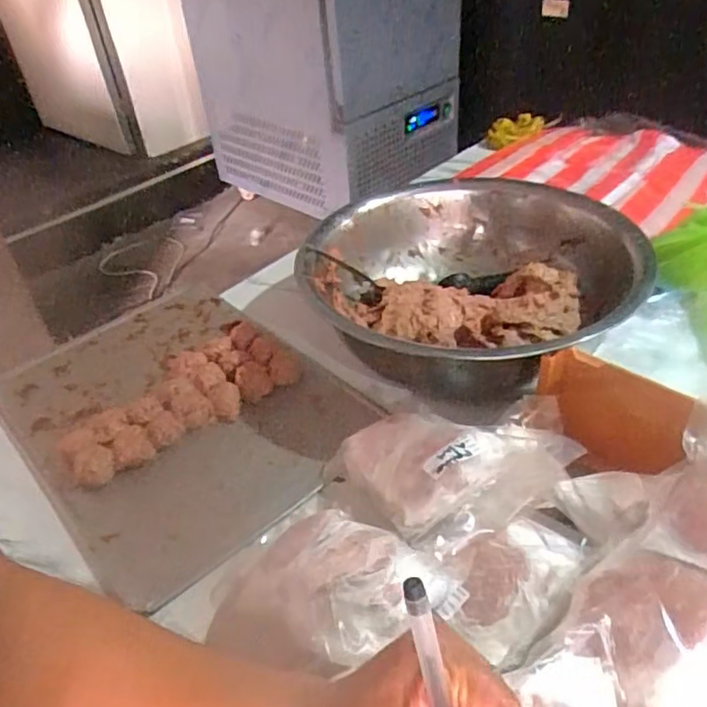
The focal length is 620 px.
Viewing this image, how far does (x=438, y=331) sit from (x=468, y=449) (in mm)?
262

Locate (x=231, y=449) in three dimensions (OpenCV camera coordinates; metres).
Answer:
(-0.137, 0.108, 0.691)

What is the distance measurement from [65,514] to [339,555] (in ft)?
1.11

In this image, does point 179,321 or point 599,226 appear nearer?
point 599,226

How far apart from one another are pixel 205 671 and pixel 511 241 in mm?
738

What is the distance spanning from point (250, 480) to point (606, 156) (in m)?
0.97

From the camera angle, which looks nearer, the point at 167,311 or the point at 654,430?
the point at 654,430

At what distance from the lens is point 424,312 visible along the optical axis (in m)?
0.76

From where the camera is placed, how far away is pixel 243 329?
0.82 m

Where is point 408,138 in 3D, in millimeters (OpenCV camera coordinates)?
(242, -949, 2711)

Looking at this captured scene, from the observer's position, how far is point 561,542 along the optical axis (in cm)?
44.4

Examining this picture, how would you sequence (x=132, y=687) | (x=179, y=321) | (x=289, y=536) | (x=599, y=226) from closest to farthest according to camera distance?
(x=132, y=687) < (x=289, y=536) < (x=599, y=226) < (x=179, y=321)

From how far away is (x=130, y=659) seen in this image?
310 mm

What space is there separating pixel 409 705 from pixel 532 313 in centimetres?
54.1

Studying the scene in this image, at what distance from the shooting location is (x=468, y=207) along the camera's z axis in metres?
0.90

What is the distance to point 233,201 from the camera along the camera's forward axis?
9.354 feet

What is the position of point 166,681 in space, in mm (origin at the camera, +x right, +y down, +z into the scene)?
(-92, 162, 303)

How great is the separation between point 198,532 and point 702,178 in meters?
0.96

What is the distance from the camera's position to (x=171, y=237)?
2697mm

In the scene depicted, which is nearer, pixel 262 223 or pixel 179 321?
pixel 179 321

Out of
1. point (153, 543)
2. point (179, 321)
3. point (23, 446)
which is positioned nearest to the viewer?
point (153, 543)

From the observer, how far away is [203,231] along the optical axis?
278.6 cm

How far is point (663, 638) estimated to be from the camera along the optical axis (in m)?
0.33
